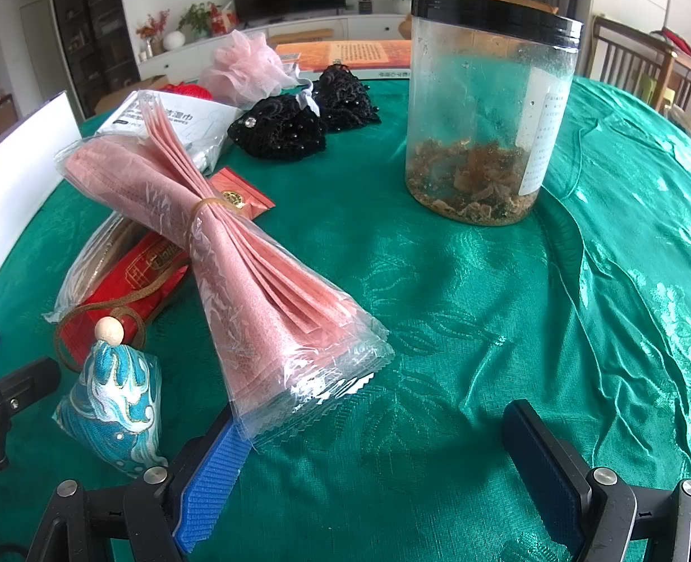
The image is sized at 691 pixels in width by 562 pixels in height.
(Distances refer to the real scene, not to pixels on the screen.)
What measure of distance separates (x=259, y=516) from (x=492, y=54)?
0.614 ft

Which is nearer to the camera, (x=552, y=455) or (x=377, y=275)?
(x=552, y=455)

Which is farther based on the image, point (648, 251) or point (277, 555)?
point (648, 251)

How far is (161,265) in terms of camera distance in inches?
5.57

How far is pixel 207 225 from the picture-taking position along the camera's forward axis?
113 mm

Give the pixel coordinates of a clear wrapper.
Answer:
[245,275]

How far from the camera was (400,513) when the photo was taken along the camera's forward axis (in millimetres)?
87

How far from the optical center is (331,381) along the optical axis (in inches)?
3.61

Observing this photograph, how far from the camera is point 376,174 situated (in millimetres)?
209

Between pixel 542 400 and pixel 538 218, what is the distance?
0.110m

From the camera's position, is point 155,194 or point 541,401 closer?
point 541,401

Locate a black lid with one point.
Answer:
[497,19]

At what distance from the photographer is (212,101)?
0.281 meters

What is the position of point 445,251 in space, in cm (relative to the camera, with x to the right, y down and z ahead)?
(4.7, -1.5, 15.9)

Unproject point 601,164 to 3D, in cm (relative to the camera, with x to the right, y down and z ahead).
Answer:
(20.8, -10.3, 21.8)

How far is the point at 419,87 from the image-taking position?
0.470ft

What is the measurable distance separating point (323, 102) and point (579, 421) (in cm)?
25.5

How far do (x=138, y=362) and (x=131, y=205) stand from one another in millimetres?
73

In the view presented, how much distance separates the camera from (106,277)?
0.449 ft
